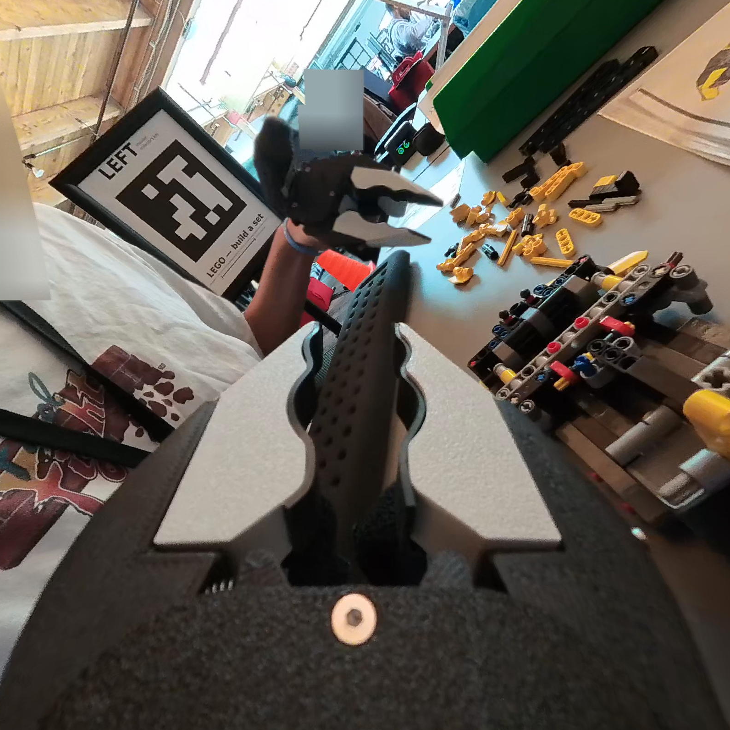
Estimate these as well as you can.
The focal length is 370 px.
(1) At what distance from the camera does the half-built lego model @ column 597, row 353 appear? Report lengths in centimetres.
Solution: Its depth is about 14.7 centimetres.
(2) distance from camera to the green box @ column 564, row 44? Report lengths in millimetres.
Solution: 391 millimetres.
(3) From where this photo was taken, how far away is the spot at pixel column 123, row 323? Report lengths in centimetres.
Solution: The camera is 31.6 centimetres from the spot at pixel column 123, row 323.
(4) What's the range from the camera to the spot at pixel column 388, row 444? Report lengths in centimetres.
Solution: The spot at pixel column 388, row 444 sits about 27.5 centimetres away.
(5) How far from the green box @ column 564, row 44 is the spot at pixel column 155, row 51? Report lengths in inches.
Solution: About 223.9 inches, straight-line.
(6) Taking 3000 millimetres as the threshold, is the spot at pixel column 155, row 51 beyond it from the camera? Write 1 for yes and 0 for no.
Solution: 1
